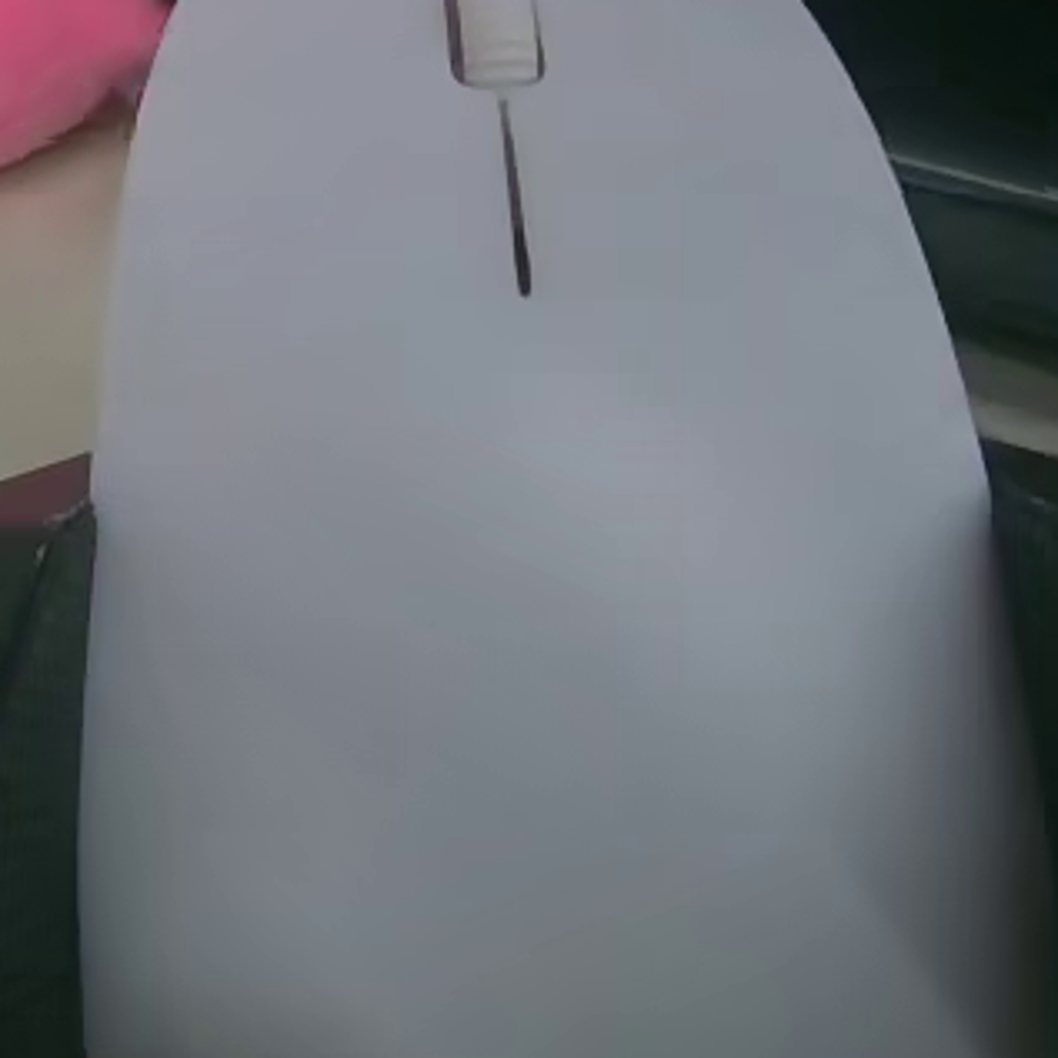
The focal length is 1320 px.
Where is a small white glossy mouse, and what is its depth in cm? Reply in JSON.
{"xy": [562, 789], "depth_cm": 7.1}
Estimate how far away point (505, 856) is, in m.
0.070
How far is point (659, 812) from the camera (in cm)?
7.1
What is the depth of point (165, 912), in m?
0.072
